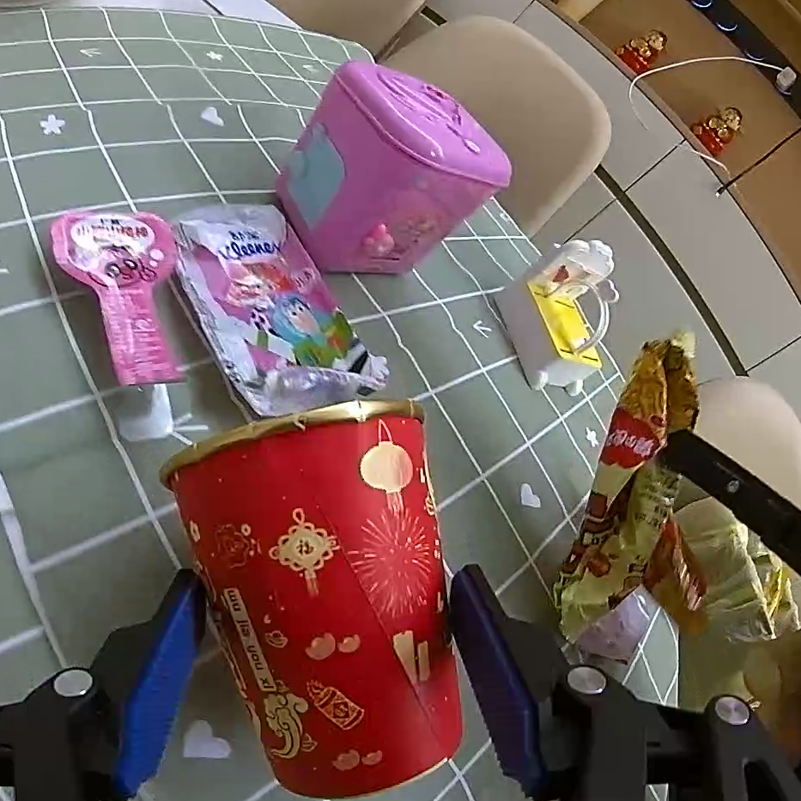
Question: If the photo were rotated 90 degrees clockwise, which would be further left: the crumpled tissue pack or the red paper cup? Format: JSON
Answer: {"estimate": "the red paper cup"}

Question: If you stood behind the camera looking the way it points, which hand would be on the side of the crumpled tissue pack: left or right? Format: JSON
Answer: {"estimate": "left"}

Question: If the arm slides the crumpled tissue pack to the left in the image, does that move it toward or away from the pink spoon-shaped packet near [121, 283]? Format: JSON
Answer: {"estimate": "toward"}

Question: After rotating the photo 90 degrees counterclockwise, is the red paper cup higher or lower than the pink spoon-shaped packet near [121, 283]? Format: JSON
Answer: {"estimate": "higher"}

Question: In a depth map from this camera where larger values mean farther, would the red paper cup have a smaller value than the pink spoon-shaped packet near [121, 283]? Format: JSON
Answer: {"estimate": "yes"}

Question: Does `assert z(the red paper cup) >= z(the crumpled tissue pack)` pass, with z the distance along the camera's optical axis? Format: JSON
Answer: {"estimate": "no"}

